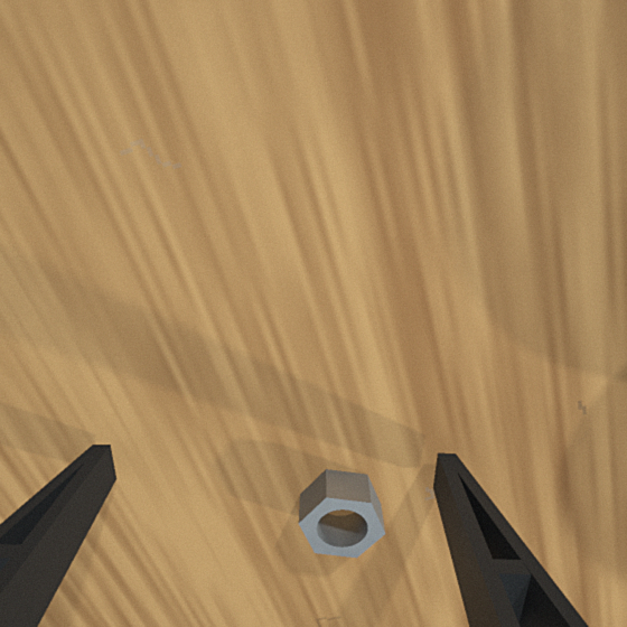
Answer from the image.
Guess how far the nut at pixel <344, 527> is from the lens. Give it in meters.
The camera sees the nut at pixel <344, 527> at a depth of 0.11 m.
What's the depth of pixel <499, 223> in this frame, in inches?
Measured from the camera, pixel <499, 223> is 3 in away.
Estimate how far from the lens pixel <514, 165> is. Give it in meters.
The z-distance from the camera to pixel <514, 165> is 0.08 m.
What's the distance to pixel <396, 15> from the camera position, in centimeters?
Pixel <396, 15> appears at a camera distance of 7 cm.
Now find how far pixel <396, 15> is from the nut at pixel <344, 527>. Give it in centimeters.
The estimated distance from pixel <396, 15> to the nut at pixel <344, 527> is 10 cm.
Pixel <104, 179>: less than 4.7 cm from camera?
No.
